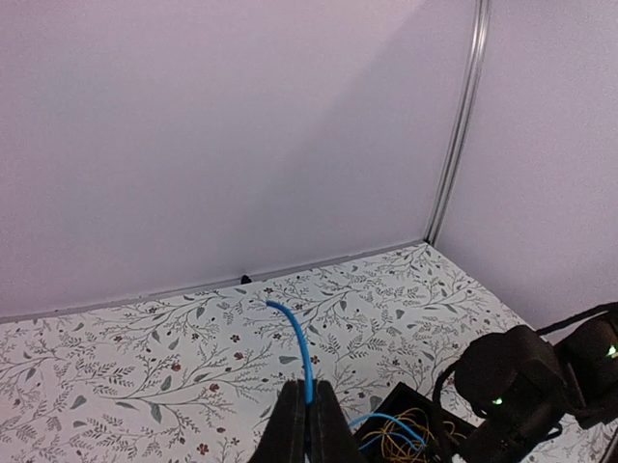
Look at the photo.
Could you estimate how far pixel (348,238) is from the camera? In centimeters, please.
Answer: That's 80.5 centimeters.
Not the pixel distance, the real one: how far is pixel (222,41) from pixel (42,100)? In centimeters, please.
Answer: My estimate is 30.3 centimeters.
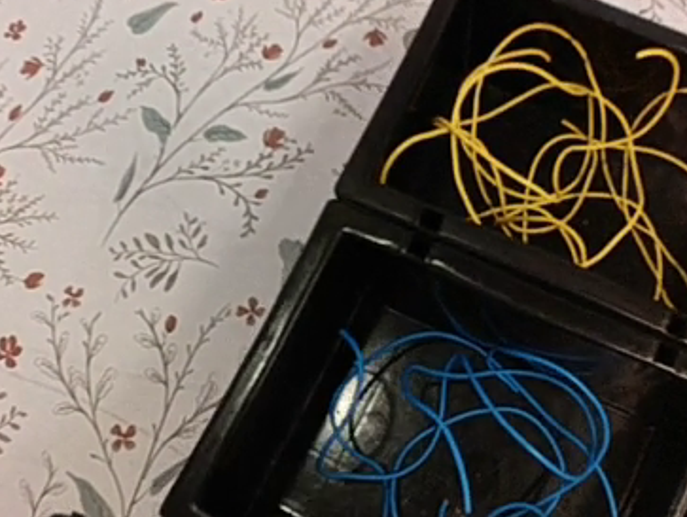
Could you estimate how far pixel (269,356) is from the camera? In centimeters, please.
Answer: That's 20.2 centimeters.
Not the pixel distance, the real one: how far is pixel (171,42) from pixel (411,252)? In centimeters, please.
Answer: My estimate is 21.6 centimeters.
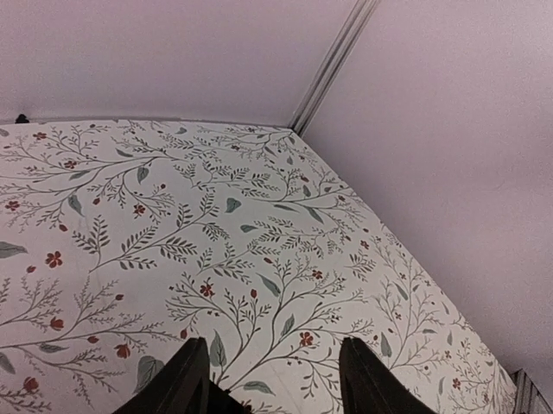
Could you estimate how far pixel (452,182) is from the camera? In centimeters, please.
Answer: That's 46.2 centimeters.
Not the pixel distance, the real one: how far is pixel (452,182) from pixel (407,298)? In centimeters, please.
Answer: My estimate is 23.4 centimeters.
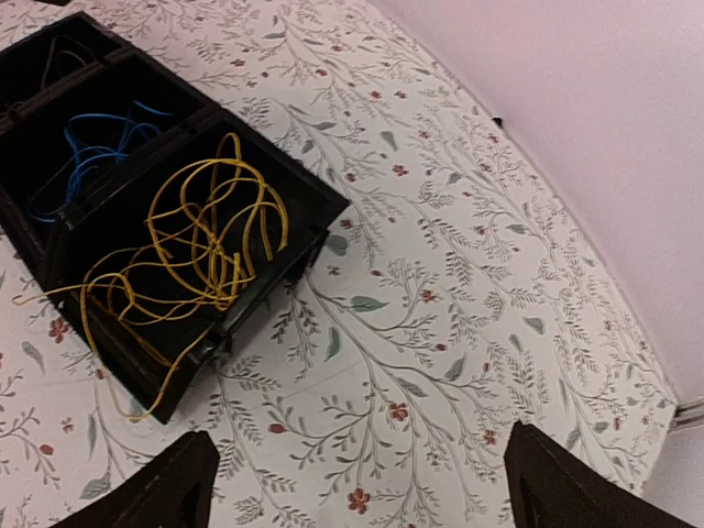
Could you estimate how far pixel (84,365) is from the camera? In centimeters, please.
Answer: That's 20.9 centimeters.
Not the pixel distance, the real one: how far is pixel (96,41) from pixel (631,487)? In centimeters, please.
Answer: My estimate is 75.2 centimeters.
